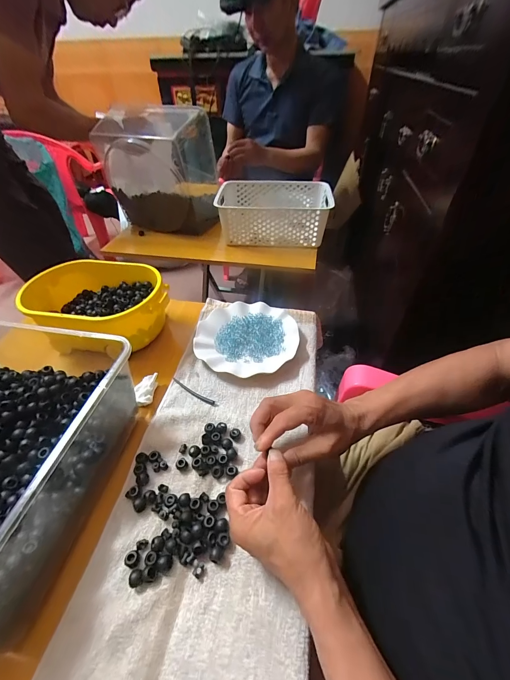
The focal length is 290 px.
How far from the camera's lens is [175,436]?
417mm

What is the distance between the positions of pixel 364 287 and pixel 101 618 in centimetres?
133.2

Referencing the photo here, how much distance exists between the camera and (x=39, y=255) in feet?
3.41

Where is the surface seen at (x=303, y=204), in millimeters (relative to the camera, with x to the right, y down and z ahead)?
(153, -430, 932)

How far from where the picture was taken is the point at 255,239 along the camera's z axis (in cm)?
81.0

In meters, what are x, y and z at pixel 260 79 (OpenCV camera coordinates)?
(0.022, -0.957, 1.077)

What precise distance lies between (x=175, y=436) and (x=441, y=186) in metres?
0.98

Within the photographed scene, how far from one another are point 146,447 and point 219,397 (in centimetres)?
12.4

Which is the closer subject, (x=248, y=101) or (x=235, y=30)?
(x=248, y=101)

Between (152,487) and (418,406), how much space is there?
1.158 ft

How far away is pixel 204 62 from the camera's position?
1.35 meters

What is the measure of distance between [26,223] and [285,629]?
1.21m

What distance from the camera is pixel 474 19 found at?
46.7cm

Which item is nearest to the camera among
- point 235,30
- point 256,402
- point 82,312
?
point 256,402

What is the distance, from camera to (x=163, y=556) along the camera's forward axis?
30.9 centimetres

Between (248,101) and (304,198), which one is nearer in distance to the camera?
(304,198)

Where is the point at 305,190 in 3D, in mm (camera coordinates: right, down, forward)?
(151, -447, 879)

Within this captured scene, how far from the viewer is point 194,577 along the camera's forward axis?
30.5 cm

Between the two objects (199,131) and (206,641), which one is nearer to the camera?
(206,641)

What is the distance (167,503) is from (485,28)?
86.0 centimetres

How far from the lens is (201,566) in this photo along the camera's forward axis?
31.0 cm

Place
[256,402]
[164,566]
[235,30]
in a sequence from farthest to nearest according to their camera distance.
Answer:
1. [235,30]
2. [256,402]
3. [164,566]

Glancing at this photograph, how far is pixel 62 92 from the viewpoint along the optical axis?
2.02 meters
